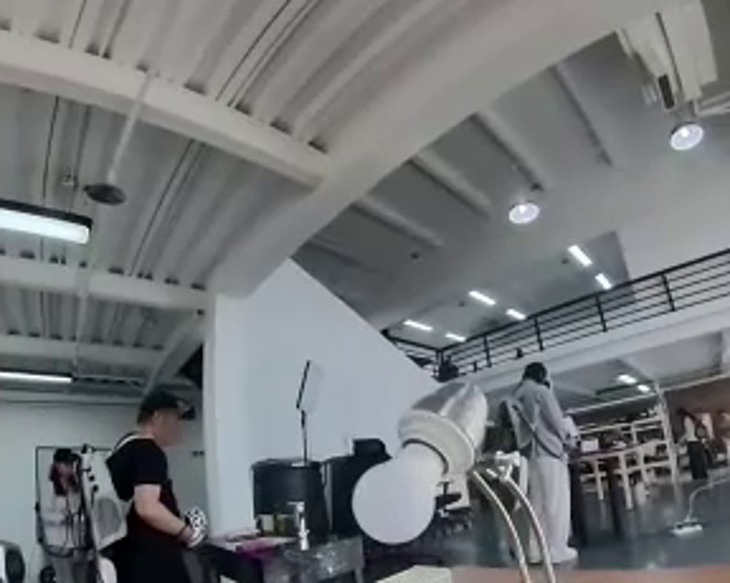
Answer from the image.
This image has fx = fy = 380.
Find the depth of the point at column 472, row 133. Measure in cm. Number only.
649
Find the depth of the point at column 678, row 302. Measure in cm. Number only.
521
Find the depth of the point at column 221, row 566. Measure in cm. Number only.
158
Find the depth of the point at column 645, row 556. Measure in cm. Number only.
170
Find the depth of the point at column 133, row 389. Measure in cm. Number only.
522
